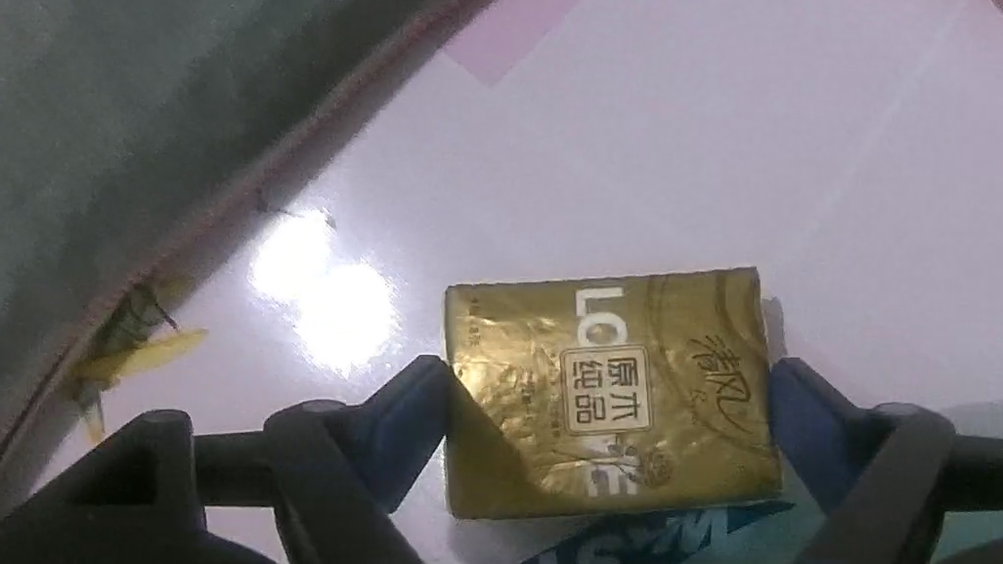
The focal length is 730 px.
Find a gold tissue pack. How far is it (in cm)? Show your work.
Pixel: (604, 396)
Opposite edges: (602, 280), (616, 510)
Size in the image = √((616 − 602)² + (510 − 280)²) = 230 px
True size ≈ 4.6 cm
Depth = focal length × true size / size in the image = 730 × 4.6 / 230 = 14.6 cm
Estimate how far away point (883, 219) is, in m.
0.20
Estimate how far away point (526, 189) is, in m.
0.21
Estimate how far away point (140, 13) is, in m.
0.18
